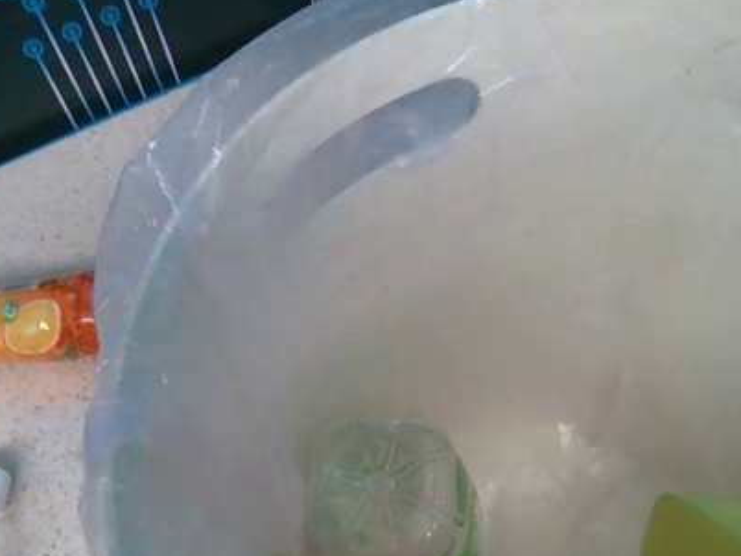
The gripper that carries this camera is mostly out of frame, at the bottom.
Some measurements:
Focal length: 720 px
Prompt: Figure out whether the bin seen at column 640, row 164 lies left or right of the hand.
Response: Right

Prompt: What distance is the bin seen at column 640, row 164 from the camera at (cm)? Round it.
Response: ~24 cm

